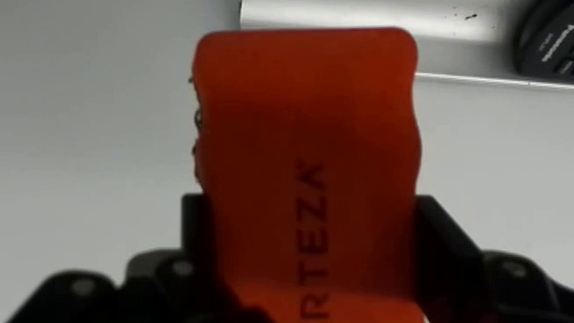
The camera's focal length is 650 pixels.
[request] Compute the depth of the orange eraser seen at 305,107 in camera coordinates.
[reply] 15.8 centimeters
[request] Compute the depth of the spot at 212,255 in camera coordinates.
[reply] 14.0 centimeters
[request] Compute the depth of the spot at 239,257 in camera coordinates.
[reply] 15.4 centimeters
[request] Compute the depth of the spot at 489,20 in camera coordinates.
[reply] 38.0 centimeters
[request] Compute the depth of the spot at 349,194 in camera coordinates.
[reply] 15.8 centimeters
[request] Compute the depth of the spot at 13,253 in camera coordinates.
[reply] 33.3 centimeters
